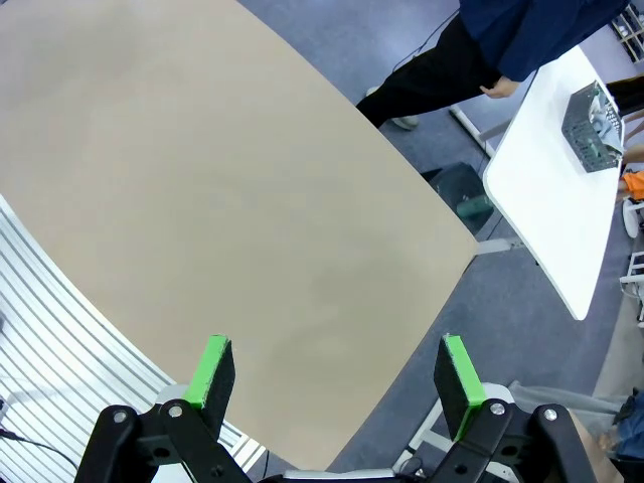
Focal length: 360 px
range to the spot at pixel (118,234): 51.7 cm
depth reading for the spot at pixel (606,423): 113.7 cm
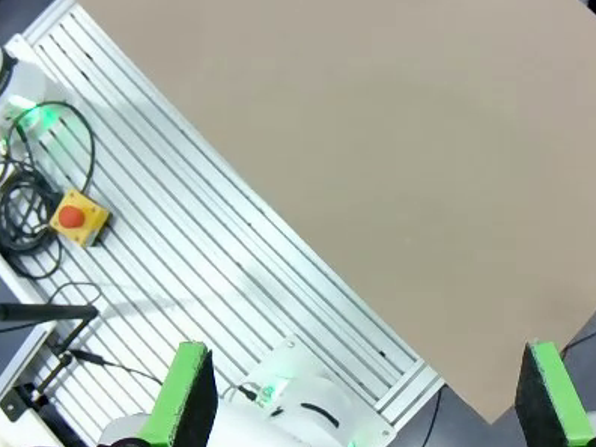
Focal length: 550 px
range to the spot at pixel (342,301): 87.7 cm
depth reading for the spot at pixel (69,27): 99.9 cm
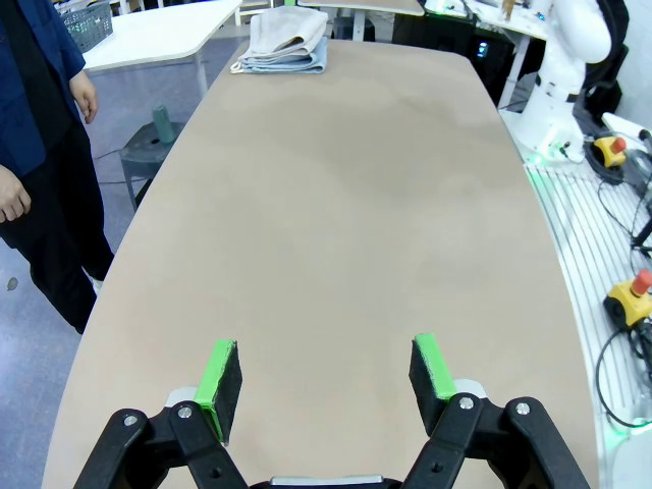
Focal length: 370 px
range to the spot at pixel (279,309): 39.8 cm
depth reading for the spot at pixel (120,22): 113.4 cm
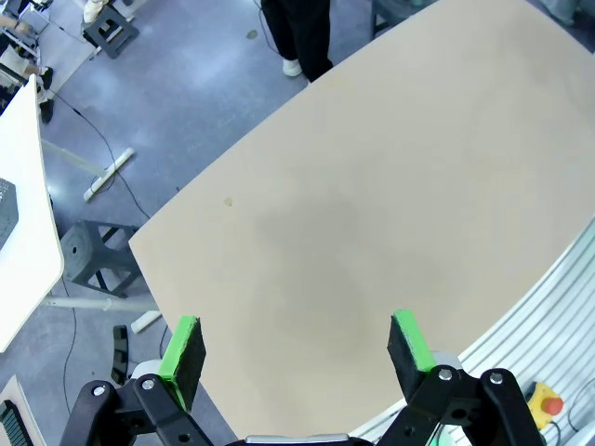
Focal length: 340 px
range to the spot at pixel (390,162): 60.6 cm
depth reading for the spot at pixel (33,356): 193.2 cm
